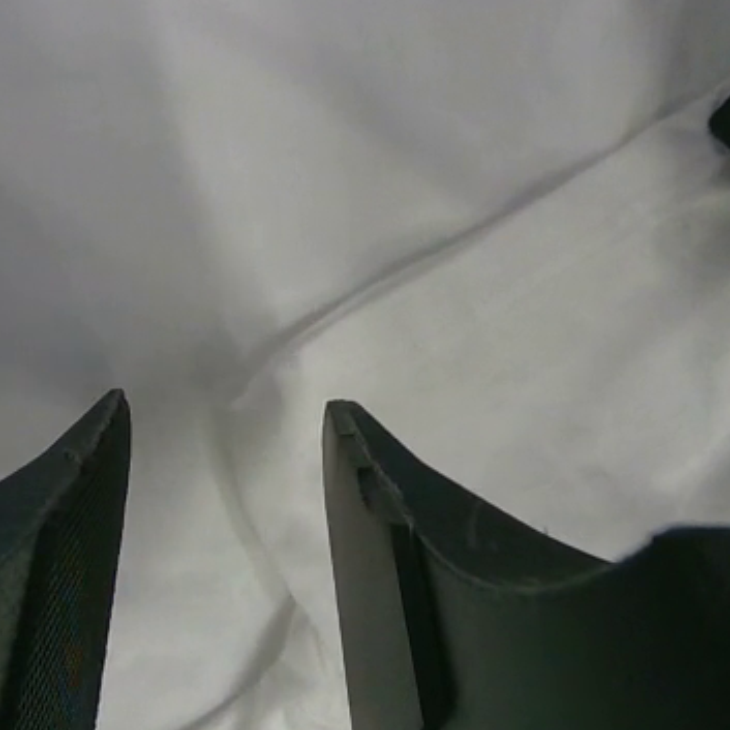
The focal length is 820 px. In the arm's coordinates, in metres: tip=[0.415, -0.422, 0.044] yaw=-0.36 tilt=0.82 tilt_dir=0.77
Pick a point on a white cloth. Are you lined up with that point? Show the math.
White cloth: pixel (240, 118)
Going straight down, the gripper lands at: (191, 385)
Gap right in the picture ≈ 0.010 m
Gap up in the picture ≈ 0.054 m
Picture right, in the arm's axes = (cos(yaw), sin(yaw)) = (cos(-0.36), sin(-0.36)) = (0.936, -0.352)
Picture up, in the arm's axes = (-sin(yaw), cos(yaw)) = (0.352, 0.936)
Move = gap right × picture right + gap up × picture up = 0.010 × (0.936, -0.352) + 0.054 × (0.352, 0.936) = (0.028, 0.047) m
New position = tip + move = (0.415, -0.422) + (0.028, 0.047) = (0.443, -0.375) m
Length of the move = √(0.028² + 0.047²) = 0.055 m
Lined up (within 0.02 m)? 0.055 ≥ 0.02, so no
